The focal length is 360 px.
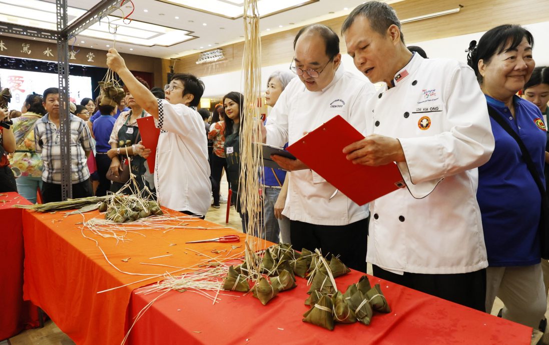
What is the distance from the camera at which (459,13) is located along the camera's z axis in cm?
666

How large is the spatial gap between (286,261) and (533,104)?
4.46 ft

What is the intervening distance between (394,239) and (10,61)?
14022 mm

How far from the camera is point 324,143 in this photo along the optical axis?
3.37 feet

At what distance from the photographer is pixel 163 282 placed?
1102 mm

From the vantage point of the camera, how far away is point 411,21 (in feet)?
24.0

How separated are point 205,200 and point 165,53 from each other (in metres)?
12.4

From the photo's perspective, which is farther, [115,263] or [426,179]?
[115,263]

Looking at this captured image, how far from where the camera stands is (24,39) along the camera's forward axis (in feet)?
37.2

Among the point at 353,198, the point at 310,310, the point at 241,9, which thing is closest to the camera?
the point at 310,310

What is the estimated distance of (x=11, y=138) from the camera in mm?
2988

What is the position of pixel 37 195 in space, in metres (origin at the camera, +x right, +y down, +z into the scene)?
(-2.21, 0.21, 3.38)

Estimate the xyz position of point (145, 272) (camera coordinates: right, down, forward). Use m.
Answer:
(-0.42, 0.33, 1.18)

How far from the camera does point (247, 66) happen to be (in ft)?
3.41

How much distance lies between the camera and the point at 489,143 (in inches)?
41.2

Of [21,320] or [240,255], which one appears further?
[21,320]

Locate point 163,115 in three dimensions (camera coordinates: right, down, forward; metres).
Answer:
(-0.64, -0.33, 2.08)

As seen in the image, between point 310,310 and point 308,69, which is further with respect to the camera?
point 308,69

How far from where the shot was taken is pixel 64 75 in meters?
2.71

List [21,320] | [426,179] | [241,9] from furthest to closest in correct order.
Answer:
1. [241,9]
2. [21,320]
3. [426,179]

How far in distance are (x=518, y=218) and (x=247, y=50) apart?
1.23 m

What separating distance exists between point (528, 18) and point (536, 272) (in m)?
6.04

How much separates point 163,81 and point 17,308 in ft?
43.5
